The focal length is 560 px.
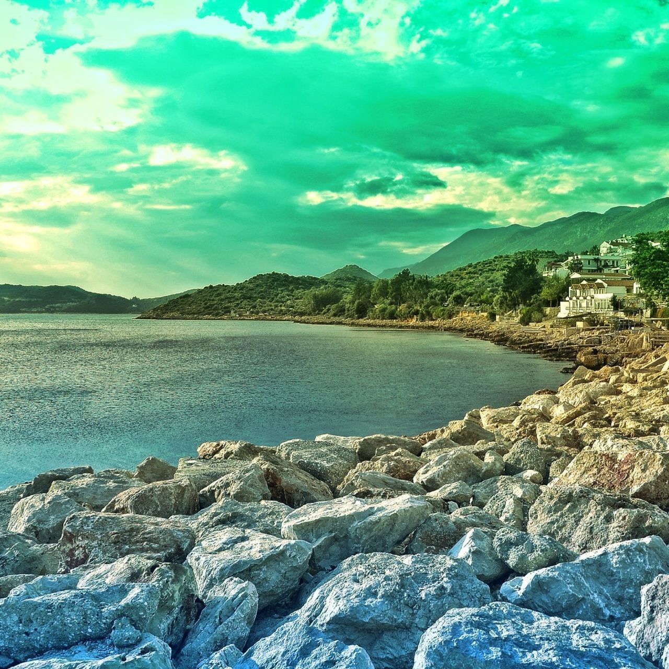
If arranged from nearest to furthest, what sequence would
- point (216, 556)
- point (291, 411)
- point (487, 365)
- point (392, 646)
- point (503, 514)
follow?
point (392, 646), point (216, 556), point (503, 514), point (291, 411), point (487, 365)

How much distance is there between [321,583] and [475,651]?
5.19 ft

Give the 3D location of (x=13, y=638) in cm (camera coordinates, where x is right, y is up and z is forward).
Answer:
(-214, -203, 376)

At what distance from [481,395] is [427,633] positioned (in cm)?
2641

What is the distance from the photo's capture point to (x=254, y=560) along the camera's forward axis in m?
4.73

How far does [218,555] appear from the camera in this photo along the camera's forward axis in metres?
4.88

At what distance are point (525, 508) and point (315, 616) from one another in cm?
329

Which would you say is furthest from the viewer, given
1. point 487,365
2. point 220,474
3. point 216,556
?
point 487,365

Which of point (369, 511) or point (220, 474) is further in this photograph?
point (220, 474)

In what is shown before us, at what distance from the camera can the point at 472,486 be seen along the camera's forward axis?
7672 mm

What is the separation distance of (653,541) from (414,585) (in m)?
2.04

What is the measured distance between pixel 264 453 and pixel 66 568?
570cm

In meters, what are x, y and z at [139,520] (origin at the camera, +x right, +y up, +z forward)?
(-1.93, -1.84, 5.57)

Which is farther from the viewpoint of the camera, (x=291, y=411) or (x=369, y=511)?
(x=291, y=411)

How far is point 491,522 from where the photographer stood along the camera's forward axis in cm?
591

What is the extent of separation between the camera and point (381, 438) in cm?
1169

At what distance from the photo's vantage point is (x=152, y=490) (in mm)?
6875

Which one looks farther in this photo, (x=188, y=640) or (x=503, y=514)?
(x=503, y=514)

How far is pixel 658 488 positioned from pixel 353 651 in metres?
4.36

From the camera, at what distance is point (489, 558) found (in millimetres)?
4812

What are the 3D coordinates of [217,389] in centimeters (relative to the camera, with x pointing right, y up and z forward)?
(-666, -313, 3200)

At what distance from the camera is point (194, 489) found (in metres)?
7.34

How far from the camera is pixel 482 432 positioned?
13242 mm
